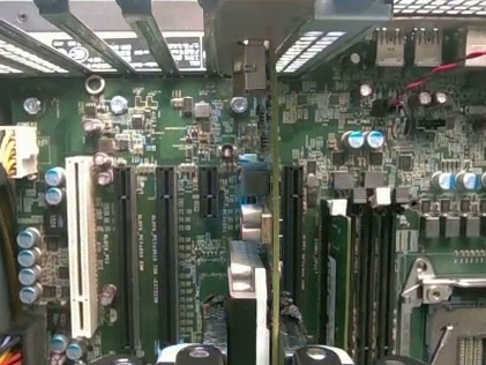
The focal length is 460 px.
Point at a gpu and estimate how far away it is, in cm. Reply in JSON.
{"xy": [248, 322], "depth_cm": 12.8}
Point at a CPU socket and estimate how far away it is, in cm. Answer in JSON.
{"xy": [470, 327], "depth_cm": 23.3}
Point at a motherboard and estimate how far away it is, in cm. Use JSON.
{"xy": [158, 139], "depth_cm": 22.2}
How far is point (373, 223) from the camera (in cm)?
22.3
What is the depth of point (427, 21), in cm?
19.1
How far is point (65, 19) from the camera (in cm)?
11.8
